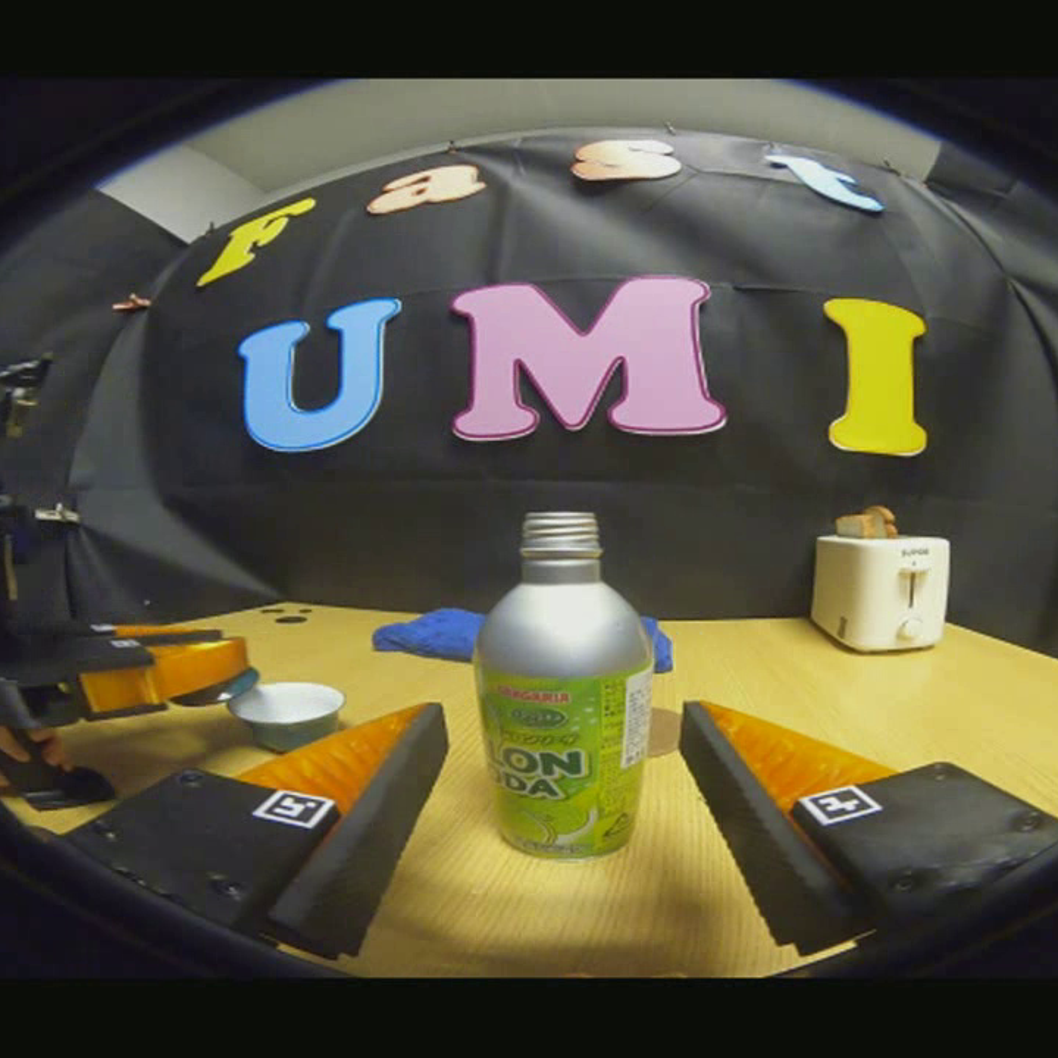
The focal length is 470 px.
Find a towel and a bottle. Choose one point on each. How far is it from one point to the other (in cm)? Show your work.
Towel: at (437, 637), depth ≈ 53.0 cm
Bottle: at (562, 648), depth ≈ 14.6 cm
Difference in the image plane ≈ 17.2 cm
Depth difference = 53.0 - 14.6 = 38.4 cm
Distance = sqrt(difference in the image plane^2 + depth difference^2) = sqrt(17.2^2 + 38.4^2) = 42.1 cm
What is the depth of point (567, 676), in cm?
14.3
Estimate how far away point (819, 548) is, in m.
0.59
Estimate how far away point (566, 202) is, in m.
0.55
